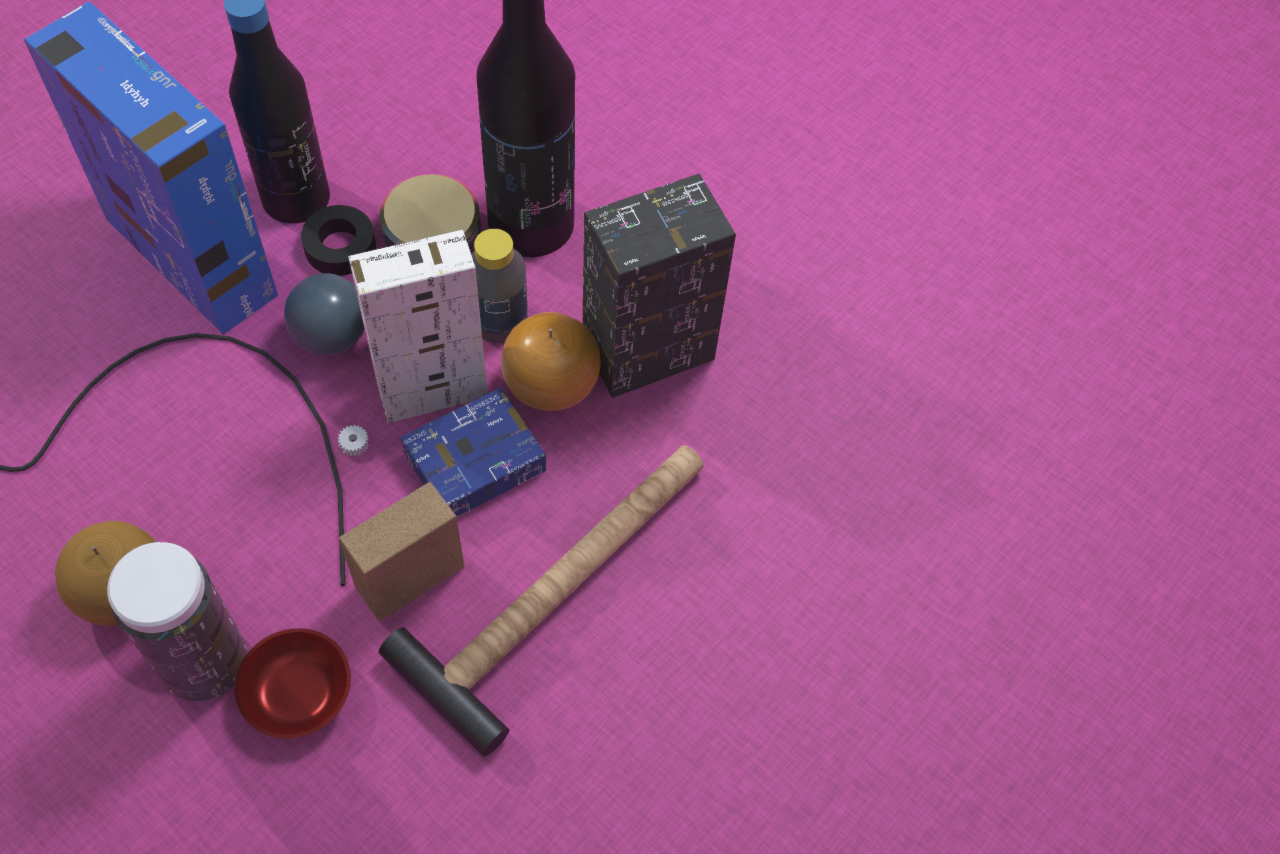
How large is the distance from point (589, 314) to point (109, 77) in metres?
0.397

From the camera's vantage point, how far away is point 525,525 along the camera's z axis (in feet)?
3.685

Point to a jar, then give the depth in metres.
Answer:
(177,620), 0.921 metres

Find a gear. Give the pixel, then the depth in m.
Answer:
[355, 445], 1.140 m

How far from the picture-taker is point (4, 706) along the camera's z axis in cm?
103.5

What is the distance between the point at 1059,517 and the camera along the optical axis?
1.147m

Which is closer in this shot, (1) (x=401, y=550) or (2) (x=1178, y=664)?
(1) (x=401, y=550)

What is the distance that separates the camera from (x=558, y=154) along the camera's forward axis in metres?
1.142

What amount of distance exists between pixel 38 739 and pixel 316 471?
279mm

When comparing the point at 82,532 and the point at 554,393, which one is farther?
the point at 554,393

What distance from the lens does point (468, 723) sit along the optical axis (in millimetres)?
1019

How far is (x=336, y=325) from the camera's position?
3.747ft

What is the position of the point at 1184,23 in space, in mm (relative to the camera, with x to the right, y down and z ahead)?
(539, -399, 1419)

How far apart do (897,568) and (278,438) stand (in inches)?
19.76

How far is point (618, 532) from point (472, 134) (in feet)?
1.412

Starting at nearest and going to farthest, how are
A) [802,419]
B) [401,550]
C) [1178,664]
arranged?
[401,550], [1178,664], [802,419]

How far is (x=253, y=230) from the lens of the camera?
113.2cm

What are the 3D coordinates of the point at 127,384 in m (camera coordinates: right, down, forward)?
(-0.417, -0.035, 1.168)

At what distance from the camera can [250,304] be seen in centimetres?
119.4
